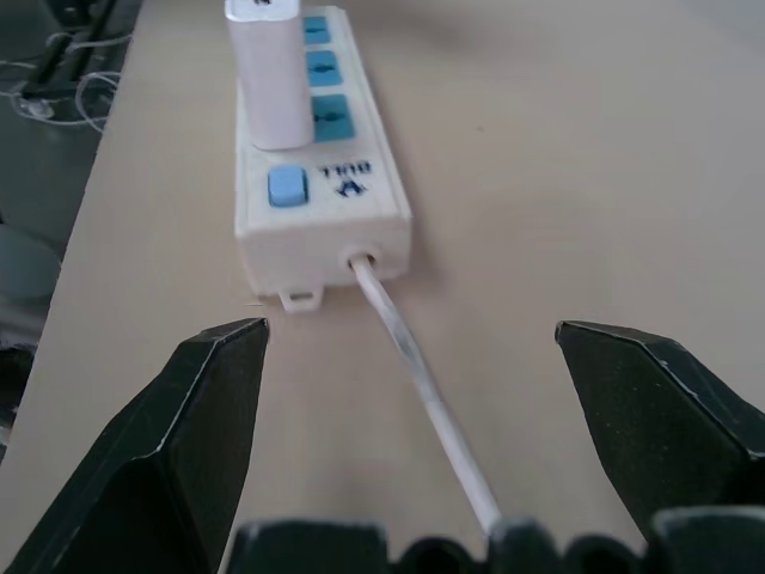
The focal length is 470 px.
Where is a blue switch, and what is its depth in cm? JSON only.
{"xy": [285, 187], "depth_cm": 16.4}
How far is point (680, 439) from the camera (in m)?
0.066
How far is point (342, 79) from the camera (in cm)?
22.2
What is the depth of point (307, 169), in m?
0.177
